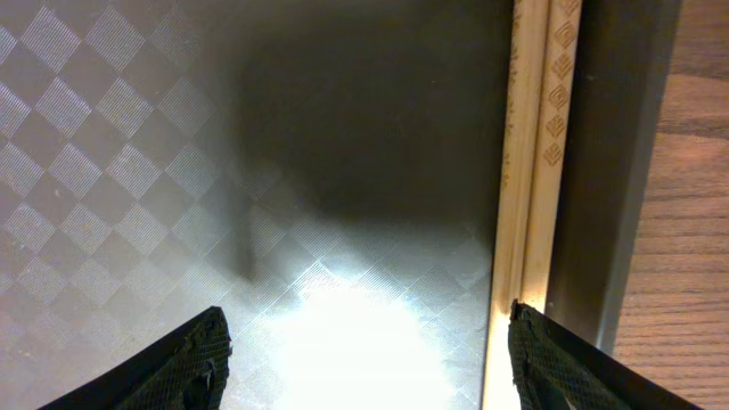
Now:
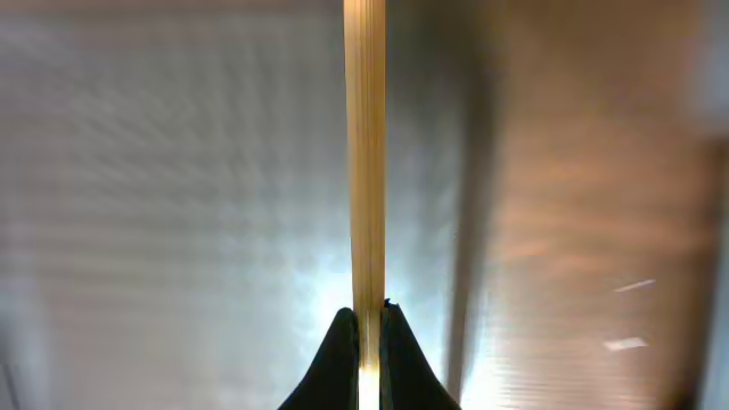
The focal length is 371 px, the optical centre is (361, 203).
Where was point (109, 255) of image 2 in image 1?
out of view
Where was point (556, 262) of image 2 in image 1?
[719, 185]
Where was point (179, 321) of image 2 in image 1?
[65, 321]
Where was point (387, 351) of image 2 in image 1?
on the gripper
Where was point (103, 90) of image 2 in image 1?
out of view
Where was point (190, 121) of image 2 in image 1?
out of view
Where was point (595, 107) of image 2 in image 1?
out of view
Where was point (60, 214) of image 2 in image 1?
out of view
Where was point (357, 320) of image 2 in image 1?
on the gripper
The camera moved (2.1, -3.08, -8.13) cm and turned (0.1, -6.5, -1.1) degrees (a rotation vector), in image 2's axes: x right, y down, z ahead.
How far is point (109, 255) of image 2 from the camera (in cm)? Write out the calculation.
Match in image 1: out of view, so can't triangulate
Depth by eye ≈ 21.1 cm
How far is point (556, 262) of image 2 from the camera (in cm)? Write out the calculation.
Match in image 1: (719, 185)
Lens distortion: small
Without the rotation = (719, 185) rotated by (-0.1, 6.5, 1.1) degrees = (811, 192)
Disparity in x = 811 - 556 = 255 px
Pixels from centre = 811 - 361 = 450 px
Depth = (focal length · move right - pixels from centre · move ahead) / disparity = (371 · 2.1 - 450 · (-8.13)) / 255 = (779.1 - (-3658.5)) / 255 = 4437.6 / 255 = 17.4 cm
